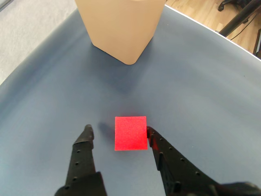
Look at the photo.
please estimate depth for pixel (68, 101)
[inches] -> 5.7
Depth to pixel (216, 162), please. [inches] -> 5.5
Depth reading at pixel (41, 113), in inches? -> 5.5
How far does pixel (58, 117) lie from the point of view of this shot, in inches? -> 5.5
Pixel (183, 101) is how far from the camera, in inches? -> 6.1
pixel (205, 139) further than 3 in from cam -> yes
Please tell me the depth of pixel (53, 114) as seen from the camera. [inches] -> 5.5
